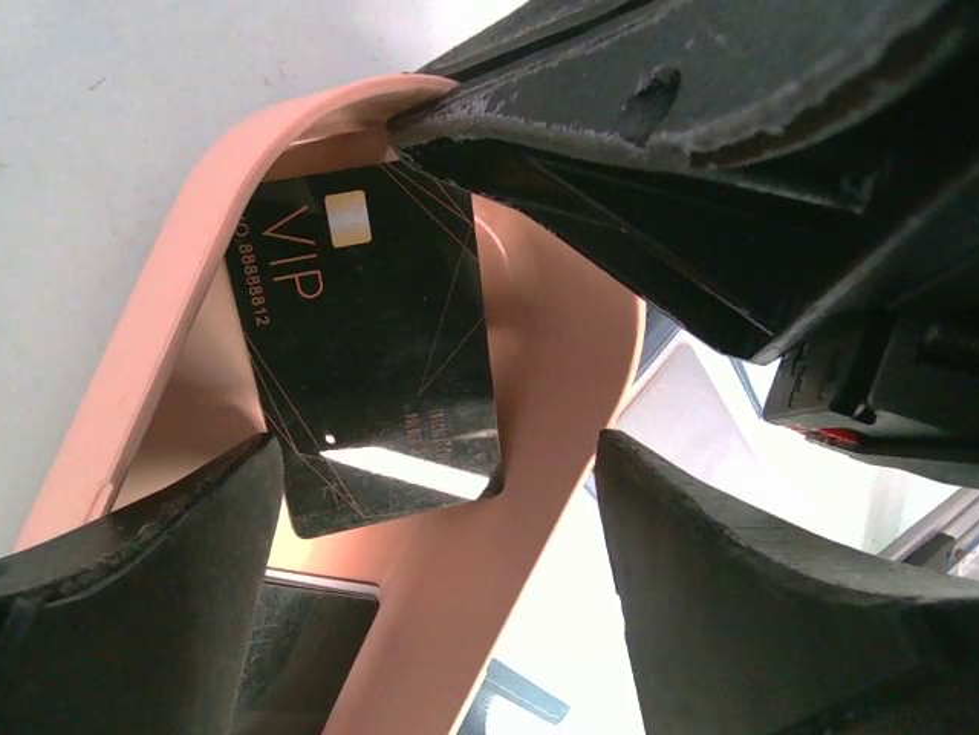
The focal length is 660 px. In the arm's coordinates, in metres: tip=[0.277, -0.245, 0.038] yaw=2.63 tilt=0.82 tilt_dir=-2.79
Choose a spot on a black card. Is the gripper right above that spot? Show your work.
Black card: at (352, 248)
Going straight down, the gripper lands at: (397, 428)
Gap right in the image ≈ -0.008 m
Gap up in the image ≈ 0.043 m
Image right, in the arm's axes = (cos(yaw), sin(yaw)) = (cos(2.63), sin(2.63)) = (-0.872, 0.490)
Image up, in the arm's axes = (-sin(yaw), cos(yaw)) = (-0.490, -0.872)
Move = gap right * image right + gap up * image up = -0.008 * (-0.872, 0.490) + 0.043 * (-0.490, -0.872) = (-0.014, -0.041) m
Target = tip + move = (0.277, -0.245) + (-0.014, -0.041) = (0.263, -0.286) m
Distance to move = sqrt((-0.014)^2 + (-0.041)^2) = 0.043 m
Lined up (within 0.02 m)? 0.043 >= 0.02, so no
